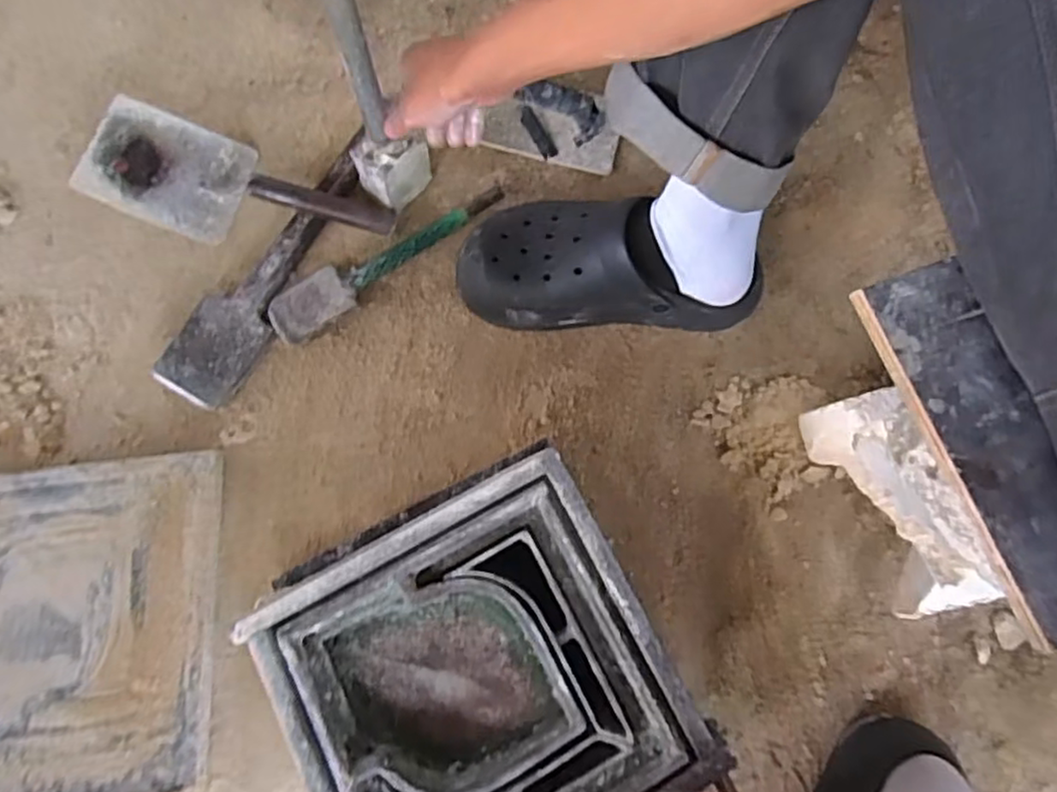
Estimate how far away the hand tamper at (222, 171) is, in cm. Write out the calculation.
Edge pixels: (102, 117), (391, 233)
True span ≈ 29.9 cm
Span in the image = sqrt((391 - 102)^2 + (233 - 117)^2) = 311 px
Focal length ≈ 680 px
Depth = focal length * true span / span in the image = 680 * 29.9 / 311 = 65.4 cm
